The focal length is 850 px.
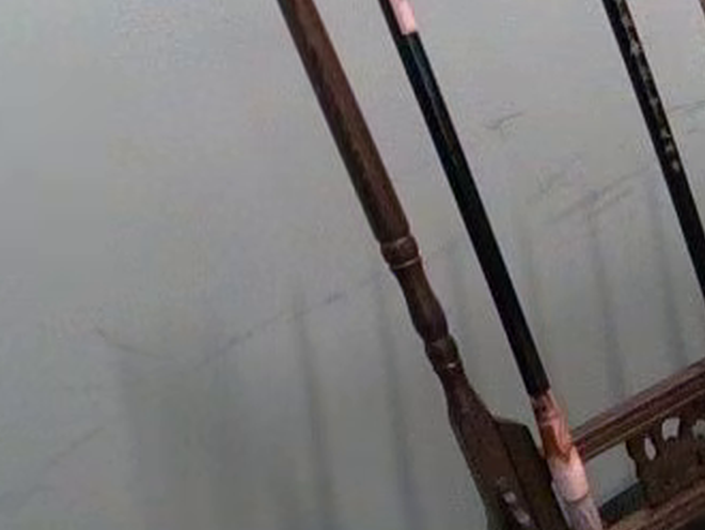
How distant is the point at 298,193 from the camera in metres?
0.39

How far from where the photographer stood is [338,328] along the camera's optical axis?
396 millimetres

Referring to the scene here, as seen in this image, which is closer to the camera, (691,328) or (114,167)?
(114,167)

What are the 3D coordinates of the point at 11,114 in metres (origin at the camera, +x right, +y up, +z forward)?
(-0.133, 0.059, 0.335)

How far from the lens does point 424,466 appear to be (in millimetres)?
406

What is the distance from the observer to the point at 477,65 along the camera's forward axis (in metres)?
0.41

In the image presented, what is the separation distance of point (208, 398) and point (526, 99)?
8.29 inches

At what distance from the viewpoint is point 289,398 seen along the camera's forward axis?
39.2cm

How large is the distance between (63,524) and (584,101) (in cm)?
31.9

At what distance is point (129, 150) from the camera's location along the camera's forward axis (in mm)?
353

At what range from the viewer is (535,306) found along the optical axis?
0.42m

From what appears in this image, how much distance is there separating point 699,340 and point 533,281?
0.348 ft

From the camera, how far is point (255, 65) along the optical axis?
1.196ft

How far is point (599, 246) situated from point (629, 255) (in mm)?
18

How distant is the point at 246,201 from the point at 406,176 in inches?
2.92

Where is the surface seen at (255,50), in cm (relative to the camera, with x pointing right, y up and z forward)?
(-4.1, 9.1, 36.1)

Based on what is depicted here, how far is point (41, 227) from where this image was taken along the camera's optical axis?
1.140 ft

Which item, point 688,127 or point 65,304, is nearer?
point 65,304

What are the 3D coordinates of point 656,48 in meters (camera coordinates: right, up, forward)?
(0.159, 0.113, 0.436)

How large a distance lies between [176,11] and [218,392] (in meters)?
0.17

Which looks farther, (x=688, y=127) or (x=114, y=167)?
(x=688, y=127)
